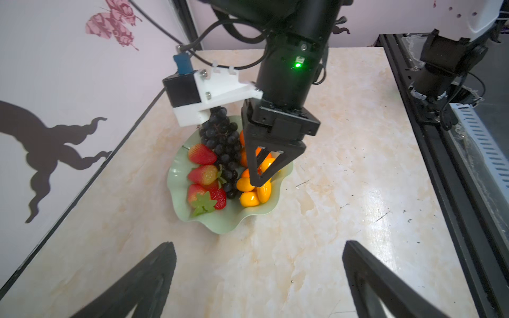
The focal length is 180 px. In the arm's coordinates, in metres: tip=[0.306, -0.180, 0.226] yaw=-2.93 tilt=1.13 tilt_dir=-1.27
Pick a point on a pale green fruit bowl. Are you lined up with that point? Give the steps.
Pale green fruit bowl: pixel (220, 222)
Where the gripper would land, going straight down: (281, 282)
Error right in the image ≈ -0.088 m
Error up in the image ≈ 0.072 m
Image right, in the arm's axes = (cos(yaw), sin(yaw)) = (cos(-2.93), sin(-2.93)) = (-0.978, -0.210)
Image up, in the arm's axes = (-sin(yaw), cos(yaw)) = (0.210, -0.978)
Move = error right × image right + error up × image up = -0.088 × (-0.978, -0.210) + 0.072 × (0.210, -0.978) = (0.101, -0.052) m
Goal = tip + move = (0.306, -0.180) + (0.101, -0.052) = (0.407, -0.232) m
Length of the move = √(0.101² + (-0.052)²) = 0.114 m
Lined up (within 0.02 m)? 0.114 ≥ 0.02, so no
